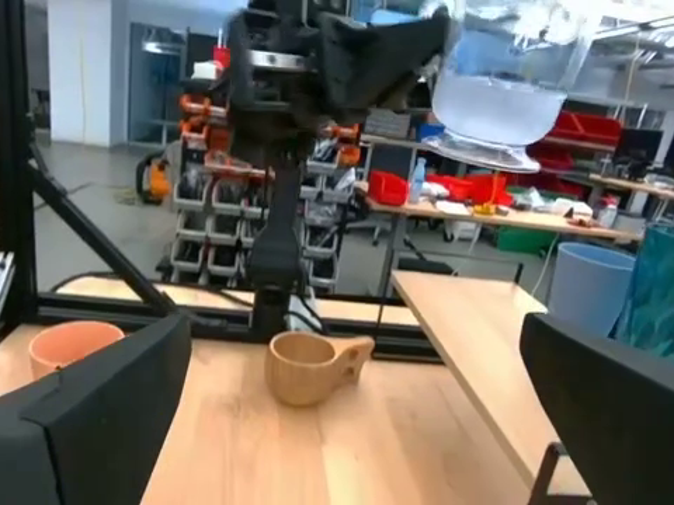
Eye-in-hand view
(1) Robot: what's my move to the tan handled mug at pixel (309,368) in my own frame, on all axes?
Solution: Left: 1.3cm; down: 26.0cm; forward: 36.2cm.
